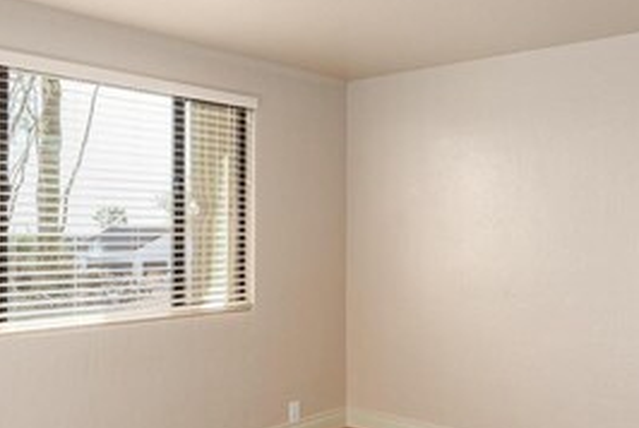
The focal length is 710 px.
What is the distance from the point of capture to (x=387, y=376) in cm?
480

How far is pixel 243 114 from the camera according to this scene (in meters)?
4.46

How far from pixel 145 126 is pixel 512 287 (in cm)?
230

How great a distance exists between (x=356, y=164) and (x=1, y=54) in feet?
7.93

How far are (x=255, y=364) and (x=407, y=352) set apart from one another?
39.9 inches

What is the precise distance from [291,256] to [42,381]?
174 cm

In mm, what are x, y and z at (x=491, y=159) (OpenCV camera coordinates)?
(1055, -327, 4314)

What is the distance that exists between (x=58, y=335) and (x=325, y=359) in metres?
1.93

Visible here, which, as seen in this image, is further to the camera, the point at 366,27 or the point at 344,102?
the point at 344,102

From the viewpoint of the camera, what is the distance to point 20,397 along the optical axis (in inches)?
133

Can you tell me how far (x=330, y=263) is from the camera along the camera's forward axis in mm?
4931

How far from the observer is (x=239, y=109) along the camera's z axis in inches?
175

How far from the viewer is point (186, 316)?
4.07m

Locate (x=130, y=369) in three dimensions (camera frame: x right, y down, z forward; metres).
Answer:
(-0.99, 0.82, 3.81)

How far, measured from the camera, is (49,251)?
3.54 meters

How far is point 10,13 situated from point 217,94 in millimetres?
1184

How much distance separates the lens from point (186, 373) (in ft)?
13.3

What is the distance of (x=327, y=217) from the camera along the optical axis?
16.1 feet

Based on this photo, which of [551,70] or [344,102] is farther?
[344,102]

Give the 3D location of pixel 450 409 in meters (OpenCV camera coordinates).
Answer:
(0.84, 1.25, 4.47)

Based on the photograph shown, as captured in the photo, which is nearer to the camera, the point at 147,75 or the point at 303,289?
the point at 147,75
